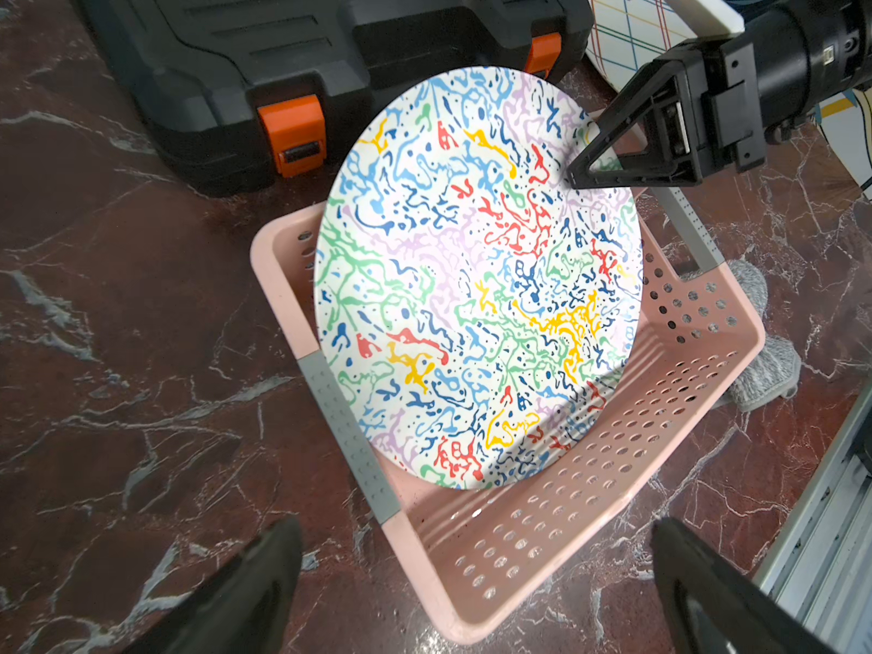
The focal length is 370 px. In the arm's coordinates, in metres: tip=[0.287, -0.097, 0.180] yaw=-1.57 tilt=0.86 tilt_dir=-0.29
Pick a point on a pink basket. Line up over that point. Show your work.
Pink basket: at (477, 543)
Going straight down, the gripper lands at: (395, 492)
Gap right in the image ≈ 0.048 m
Gap up in the image ≈ -0.026 m
Image right, in the arm's axes = (cos(yaw), sin(yaw)) = (cos(-1.57), sin(-1.57)) = (0.001, -1.000)
Image up, in the arm's axes = (-sin(yaw), cos(yaw)) = (1.000, 0.001)
Move = gap right · image right + gap up · image up = 0.048 · (0.001, -1.000) + (-0.026) · (1.000, 0.001) = (-0.026, -0.048) m
Goal = tip + move = (0.287, -0.097) + (-0.026, -0.048) = (0.261, -0.145) m
Distance to move = √((-0.026)² + (-0.048)²) = 0.055 m
Lined up before moving (within 0.02 m)? 0.055 ≥ 0.02, so no
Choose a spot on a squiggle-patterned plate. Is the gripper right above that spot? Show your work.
Squiggle-patterned plate: at (480, 266)
Going straight down, the gripper lands at: (395, 492)
Gap right in the image ≈ 0.040 m
Gap up in the image ≈ 0.132 m
Image right, in the arm's axes = (cos(yaw), sin(yaw)) = (cos(-1.57), sin(-1.57)) = (0.001, -1.000)
Image up, in the arm's axes = (-sin(yaw), cos(yaw)) = (1.000, 0.001)
Move = gap right · image right + gap up · image up = 0.040 · (0.001, -1.000) + 0.132 · (1.000, 0.001) = (0.132, -0.040) m
Goal = tip + move = (0.287, -0.097) + (0.132, -0.040) = (0.419, -0.137) m
Distance to move = √(0.132² + (-0.040)²) = 0.138 m
Lined up (within 0.02 m)? 0.138 ≥ 0.02, so no
